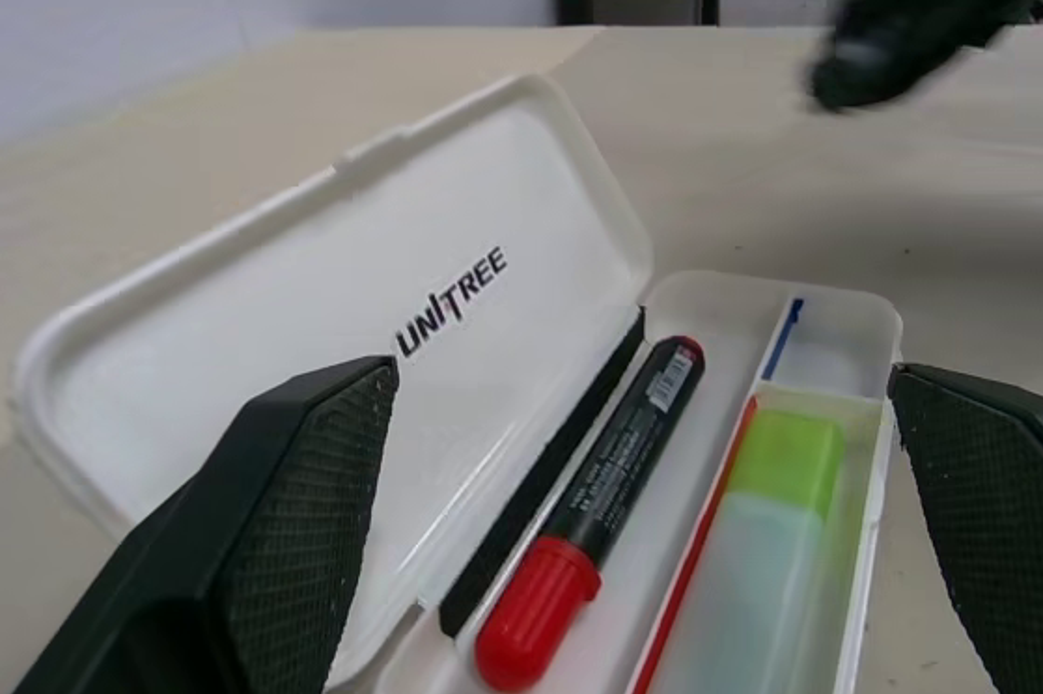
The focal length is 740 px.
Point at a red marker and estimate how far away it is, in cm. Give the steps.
Pixel: (556, 577)
Edges: (562, 496), (620, 531)
Apparent size = sqrt((620 - 562)**2 + (531 - 496)**2) = 68 px
Actual size ~ 1.8 cm
Distance from the camera = focal length * actual size / apparent size = 740 * 1.8 / 68 = 19.6 cm
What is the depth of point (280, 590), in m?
0.07
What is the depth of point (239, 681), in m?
0.06
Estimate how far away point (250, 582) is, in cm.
6.1
